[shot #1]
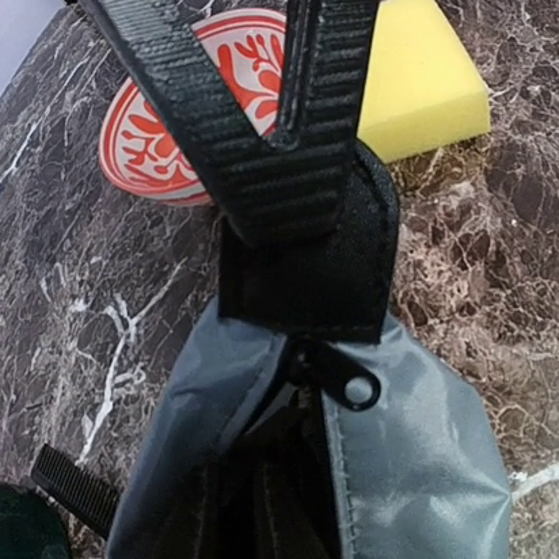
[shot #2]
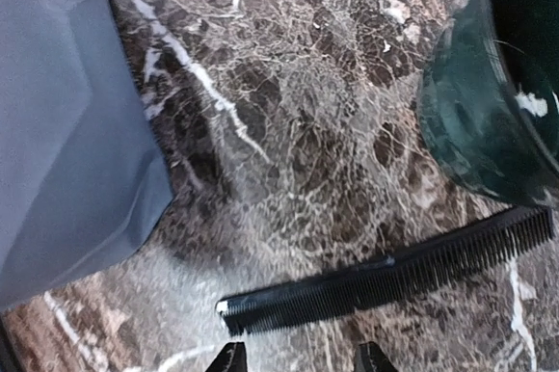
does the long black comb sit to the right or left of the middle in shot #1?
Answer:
Left
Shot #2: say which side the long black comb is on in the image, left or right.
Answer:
Right
